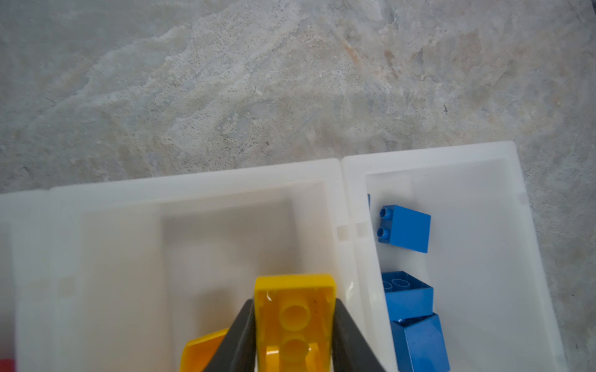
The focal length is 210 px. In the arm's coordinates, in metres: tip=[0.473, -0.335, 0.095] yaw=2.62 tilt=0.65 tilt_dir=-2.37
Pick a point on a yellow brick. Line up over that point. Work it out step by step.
Yellow brick: at (293, 321)
Going straight down, the gripper lands at: (291, 311)
Gap right in the image ≈ -0.002 m
Gap up in the image ≈ 0.002 m
Image right, in the arm's axes = (cos(yaw), sin(yaw)) = (cos(2.62), sin(2.62)) = (-0.867, 0.498)
Image up, in the arm's axes = (-sin(yaw), cos(yaw)) = (-0.498, -0.867)
Move = gap right × image right + gap up × image up = -0.002 × (-0.867, 0.498) + 0.002 × (-0.498, -0.867) = (0.001, -0.003) m
New position = tip + move = (0.473, -0.335) + (0.001, -0.003) = (0.474, -0.338) m
Distance to move = √(0.001² + (-0.003)²) = 0.003 m
Already lined up (within 0.02 m)? 0.003 < 0.02, so yes
